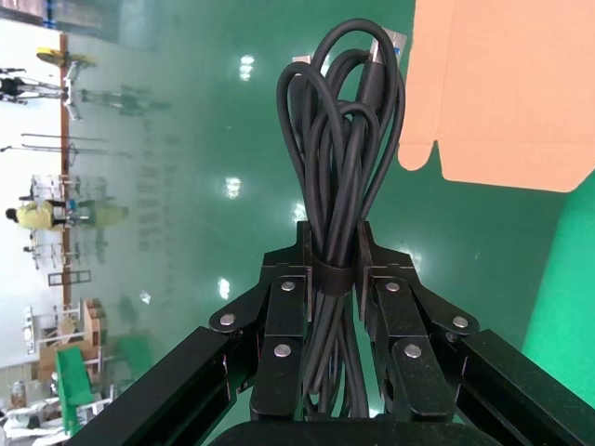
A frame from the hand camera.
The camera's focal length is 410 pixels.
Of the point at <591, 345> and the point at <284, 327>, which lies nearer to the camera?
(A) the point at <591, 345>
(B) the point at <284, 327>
B

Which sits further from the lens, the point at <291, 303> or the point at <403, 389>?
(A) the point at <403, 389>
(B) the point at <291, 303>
B

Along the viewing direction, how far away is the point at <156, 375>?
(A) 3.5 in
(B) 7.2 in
A

